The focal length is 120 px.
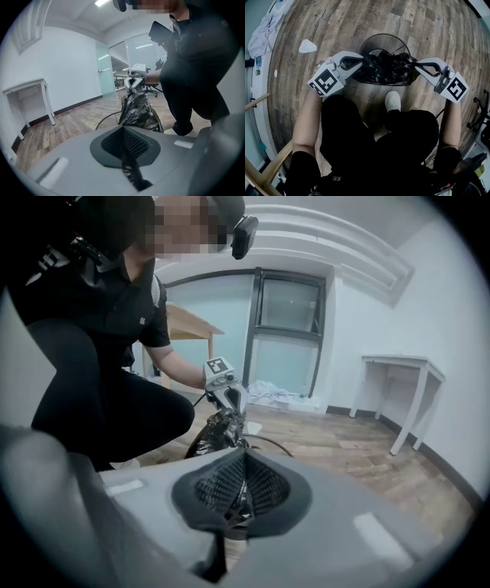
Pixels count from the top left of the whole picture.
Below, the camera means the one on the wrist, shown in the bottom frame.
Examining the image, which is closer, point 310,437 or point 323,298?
point 310,437

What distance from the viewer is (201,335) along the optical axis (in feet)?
3.206

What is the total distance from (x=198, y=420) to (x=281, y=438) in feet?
2.118

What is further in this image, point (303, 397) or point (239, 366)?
point (239, 366)

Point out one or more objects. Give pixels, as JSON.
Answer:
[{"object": "bag", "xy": [218, 430]}]

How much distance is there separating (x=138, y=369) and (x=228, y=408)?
2.532 metres

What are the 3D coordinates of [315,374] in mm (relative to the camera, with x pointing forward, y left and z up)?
(1425, -956, 242)

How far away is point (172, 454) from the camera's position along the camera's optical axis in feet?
1.648

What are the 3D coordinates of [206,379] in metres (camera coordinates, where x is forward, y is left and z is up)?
(0.319, 0.113, 0.035)

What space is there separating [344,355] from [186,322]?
161.5 cm

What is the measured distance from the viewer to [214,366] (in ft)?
1.115

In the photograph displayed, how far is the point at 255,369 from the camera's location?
160.7cm

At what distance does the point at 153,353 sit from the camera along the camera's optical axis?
358mm

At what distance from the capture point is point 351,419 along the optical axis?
1.099 meters

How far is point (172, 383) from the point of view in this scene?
1.614 m

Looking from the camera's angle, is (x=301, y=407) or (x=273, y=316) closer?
(x=301, y=407)

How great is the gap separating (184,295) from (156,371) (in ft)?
4.583

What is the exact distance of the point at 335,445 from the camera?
0.680 metres
